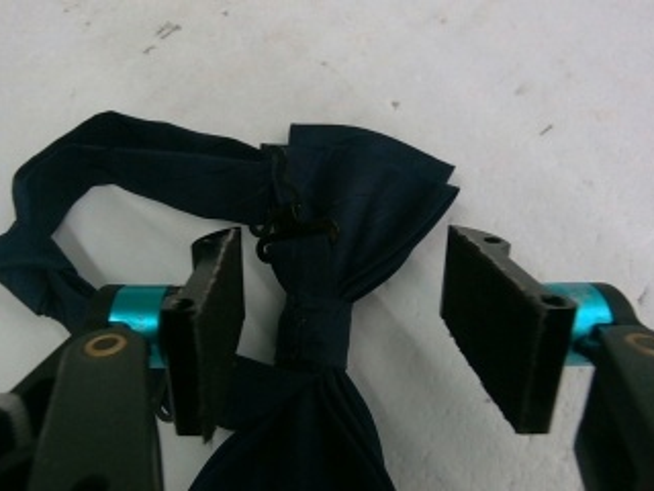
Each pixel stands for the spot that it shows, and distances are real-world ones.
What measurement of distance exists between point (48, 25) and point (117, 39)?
29 mm

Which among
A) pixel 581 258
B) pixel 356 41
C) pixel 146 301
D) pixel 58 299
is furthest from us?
pixel 356 41

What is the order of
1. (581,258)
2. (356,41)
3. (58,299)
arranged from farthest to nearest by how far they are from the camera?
(356,41) → (581,258) → (58,299)

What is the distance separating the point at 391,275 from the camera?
0.106 meters

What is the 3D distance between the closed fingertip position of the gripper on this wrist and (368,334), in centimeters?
2.0

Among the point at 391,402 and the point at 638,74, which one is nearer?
the point at 391,402

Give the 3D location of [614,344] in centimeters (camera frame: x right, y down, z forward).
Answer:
(4.0, 1.4, 6.4)

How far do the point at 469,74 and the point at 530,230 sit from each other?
5.3cm

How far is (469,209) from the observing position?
128mm

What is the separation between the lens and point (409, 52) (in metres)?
0.145

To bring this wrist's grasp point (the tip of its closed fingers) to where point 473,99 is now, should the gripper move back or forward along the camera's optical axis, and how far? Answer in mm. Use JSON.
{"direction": "forward", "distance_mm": 26}

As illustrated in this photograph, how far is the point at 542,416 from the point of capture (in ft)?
0.236

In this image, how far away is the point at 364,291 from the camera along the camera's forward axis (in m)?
0.106

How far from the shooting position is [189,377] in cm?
6.6

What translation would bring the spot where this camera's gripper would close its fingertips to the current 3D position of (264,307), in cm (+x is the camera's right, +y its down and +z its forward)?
(-1.8, 1.0, 0.5)

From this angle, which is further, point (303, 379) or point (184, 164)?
point (184, 164)

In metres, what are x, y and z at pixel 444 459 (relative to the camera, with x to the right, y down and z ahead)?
(0.028, 0.052, 0.109)

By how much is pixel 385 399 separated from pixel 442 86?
0.095 meters

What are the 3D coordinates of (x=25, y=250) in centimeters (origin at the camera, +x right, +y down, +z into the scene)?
(-7.4, 0.1, 10.3)

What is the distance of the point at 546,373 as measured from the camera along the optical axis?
0.070m

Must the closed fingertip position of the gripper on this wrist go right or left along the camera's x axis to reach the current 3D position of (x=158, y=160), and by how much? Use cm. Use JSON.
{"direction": "left", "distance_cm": 4.3}

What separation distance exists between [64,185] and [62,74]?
0.055 metres

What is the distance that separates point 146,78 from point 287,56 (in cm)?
4.8

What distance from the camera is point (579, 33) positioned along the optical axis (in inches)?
5.70

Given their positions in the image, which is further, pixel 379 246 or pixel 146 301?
pixel 379 246

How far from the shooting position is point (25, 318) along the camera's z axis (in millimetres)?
122

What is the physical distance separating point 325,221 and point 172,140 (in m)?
0.046
